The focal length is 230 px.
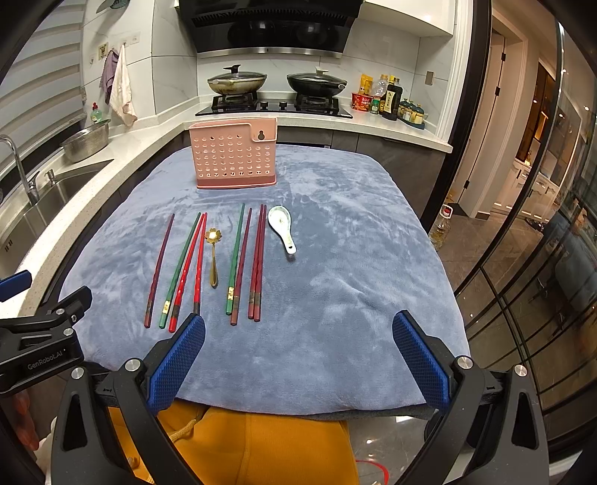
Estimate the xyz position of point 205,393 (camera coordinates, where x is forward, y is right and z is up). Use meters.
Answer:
(0.200, -0.102, -0.154)

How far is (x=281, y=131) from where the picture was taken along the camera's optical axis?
91.2 cm

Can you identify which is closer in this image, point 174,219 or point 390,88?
point 174,219

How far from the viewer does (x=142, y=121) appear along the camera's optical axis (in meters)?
0.768

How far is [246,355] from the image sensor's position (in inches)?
9.34

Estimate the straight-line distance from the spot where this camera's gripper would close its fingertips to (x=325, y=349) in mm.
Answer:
145

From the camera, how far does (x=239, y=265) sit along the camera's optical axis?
33.2 centimetres

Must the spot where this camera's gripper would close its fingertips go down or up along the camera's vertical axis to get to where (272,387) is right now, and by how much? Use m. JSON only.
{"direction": "down", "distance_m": 0.109}

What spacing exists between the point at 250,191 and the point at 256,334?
0.319 metres

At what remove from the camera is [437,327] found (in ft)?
0.882

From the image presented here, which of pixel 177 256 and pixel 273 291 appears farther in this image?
pixel 177 256

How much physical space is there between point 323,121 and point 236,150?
613mm

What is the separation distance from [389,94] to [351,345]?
52.71 inches

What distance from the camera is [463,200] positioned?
2.100m

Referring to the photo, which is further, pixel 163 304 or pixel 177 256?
pixel 177 256

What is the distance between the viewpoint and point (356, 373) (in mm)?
228

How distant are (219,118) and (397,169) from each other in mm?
893

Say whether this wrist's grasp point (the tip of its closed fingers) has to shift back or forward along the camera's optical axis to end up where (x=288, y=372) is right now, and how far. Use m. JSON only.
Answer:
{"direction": "forward", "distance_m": 0.099}

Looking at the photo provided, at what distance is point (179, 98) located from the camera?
0.955 meters

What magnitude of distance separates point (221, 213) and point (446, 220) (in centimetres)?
154.4

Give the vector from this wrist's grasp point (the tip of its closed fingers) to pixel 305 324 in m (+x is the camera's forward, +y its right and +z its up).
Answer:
(0.145, 0.006, -0.053)

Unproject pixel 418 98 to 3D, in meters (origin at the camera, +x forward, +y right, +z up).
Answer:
(1.128, 0.784, 1.005)

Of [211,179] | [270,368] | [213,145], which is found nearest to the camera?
[270,368]

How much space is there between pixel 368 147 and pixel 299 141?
0.322m

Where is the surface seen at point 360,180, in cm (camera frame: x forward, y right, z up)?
(53.9, 15.1, 17.4)

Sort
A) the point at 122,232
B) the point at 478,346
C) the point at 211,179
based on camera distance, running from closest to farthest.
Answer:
the point at 122,232 → the point at 211,179 → the point at 478,346

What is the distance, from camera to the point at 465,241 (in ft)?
5.551
